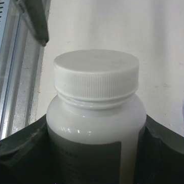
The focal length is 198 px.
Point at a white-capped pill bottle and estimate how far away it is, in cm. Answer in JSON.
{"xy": [96, 116], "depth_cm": 8.3}
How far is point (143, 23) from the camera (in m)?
0.327
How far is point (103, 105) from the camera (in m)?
0.079
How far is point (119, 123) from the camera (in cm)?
8.4
